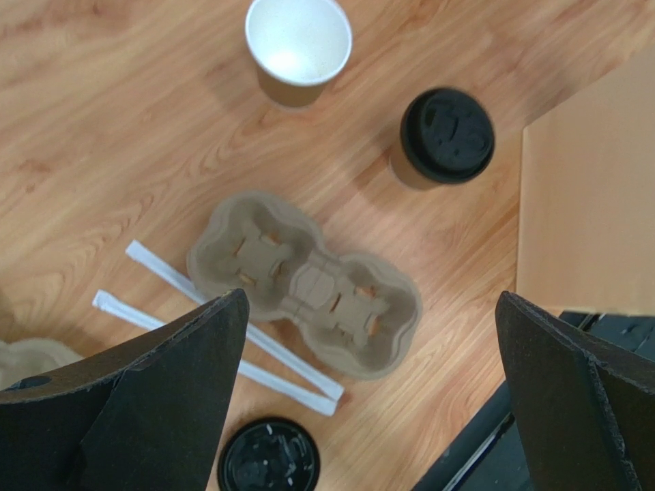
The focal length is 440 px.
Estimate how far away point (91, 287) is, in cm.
39.0
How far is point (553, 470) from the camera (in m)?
0.103
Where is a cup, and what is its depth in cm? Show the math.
Location: (299, 33)
Edge pixels: (251, 53), (349, 53)
Span in pixels = 349 - 251 = 98 px
Actual span ≈ 8.2 cm
Depth = focal length · actual span / span in pixels = 440 · 8.2 / 98 = 36.8 cm
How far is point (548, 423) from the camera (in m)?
0.105
